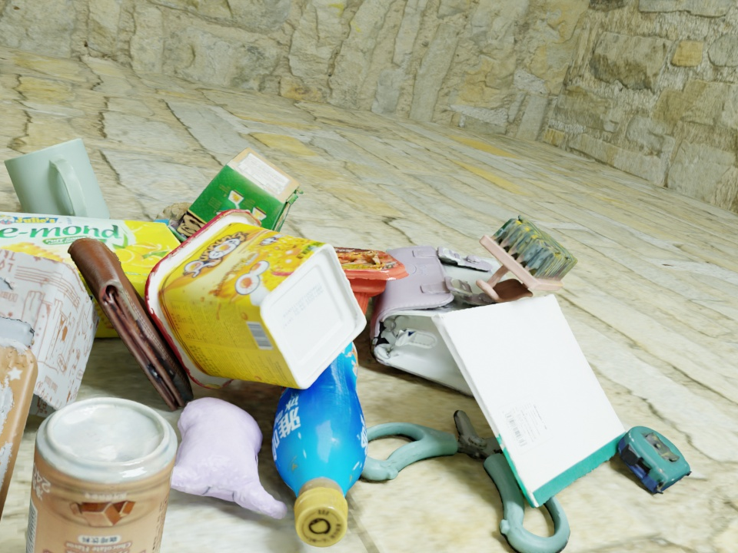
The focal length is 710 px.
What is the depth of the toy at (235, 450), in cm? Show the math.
Endpoints: (189, 402), (281, 518)
Actual span ≈ 9.8 cm
Apparent span = √((281 - 189)² + (518 - 402)²) = 148 px
Distance = focal length × actual span / apparent span = 710 × 9.8 / 148 = 47.0 cm
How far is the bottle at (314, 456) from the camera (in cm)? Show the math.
Endpoints: (353, 344), (314, 545)
Actual span ≈ 14.4 cm
Apparent span = √((353 - 314)² + (545 - 344)²) = 205 px
Distance = focal length × actual span / apparent span = 710 × 14.4 / 205 = 49.9 cm
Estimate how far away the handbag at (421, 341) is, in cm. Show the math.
Endpoints: (444, 247), (415, 375)
Actual span ≈ 13.6 cm
Apparent span = √((444 - 415)² + (375 - 247)²) = 131 px
Distance = focal length × actual span / apparent span = 710 × 13.6 / 131 = 73.7 cm
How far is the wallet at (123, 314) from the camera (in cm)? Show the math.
Endpoints: (82, 238), (183, 407)
Actual span ≈ 14.8 cm
Apparent span = √((183 - 82)² + (407 - 238)²) = 197 px
Distance = focal length × actual span / apparent span = 710 × 14.8 / 197 = 53.3 cm
